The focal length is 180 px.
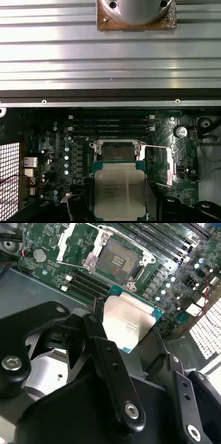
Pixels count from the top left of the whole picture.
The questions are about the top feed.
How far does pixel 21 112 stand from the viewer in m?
0.250

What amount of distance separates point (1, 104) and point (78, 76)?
0.632 ft

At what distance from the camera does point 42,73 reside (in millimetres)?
367

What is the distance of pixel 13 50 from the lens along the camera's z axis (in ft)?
1.220

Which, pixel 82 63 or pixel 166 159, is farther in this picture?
pixel 82 63

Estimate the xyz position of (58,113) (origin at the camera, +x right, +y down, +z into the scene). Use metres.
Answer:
(-0.097, 0.005, 0.338)

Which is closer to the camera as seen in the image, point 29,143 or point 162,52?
point 29,143

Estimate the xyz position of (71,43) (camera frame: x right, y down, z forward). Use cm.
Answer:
(-7.9, -13.7, 37.0)

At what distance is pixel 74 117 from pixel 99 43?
158mm

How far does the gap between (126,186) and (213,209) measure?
0.067 m

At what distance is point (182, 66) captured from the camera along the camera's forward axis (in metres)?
0.362

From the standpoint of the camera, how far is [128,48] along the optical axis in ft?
1.206

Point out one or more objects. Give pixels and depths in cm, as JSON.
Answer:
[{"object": "cpu cover", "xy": [167, 163], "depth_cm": 32.7}, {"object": "thin lever rod", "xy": [156, 146], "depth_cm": 32.8}]

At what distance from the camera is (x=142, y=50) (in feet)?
1.203

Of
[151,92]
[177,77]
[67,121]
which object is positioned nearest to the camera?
[151,92]

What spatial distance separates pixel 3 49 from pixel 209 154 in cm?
45.7

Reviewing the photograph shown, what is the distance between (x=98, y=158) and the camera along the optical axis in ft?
1.070

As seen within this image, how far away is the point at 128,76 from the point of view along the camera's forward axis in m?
0.363
